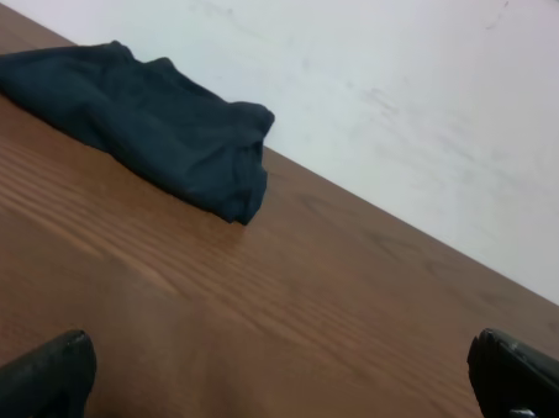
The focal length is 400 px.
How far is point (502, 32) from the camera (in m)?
0.52
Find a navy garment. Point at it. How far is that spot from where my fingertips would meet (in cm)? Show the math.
Where the fingertips would meet: pixel (280, 351), depth: about 9.5 cm
Navy garment: pixel (124, 104), depth: about 41.9 cm
Forward = object depth - fingertip depth = 41.9 - 9.5 = 32.4 cm
Right of the fingertips: about -16.7 cm
Down from the fingertips: about -14.5 cm
Total distance = sqrt(forward^2 + right^2 + down^2) = sqrt(32.4^2 + (-16.7)^2 + (-14.5)^2) = 39.2 cm
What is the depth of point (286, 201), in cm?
51.1
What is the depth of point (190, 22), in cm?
54.9
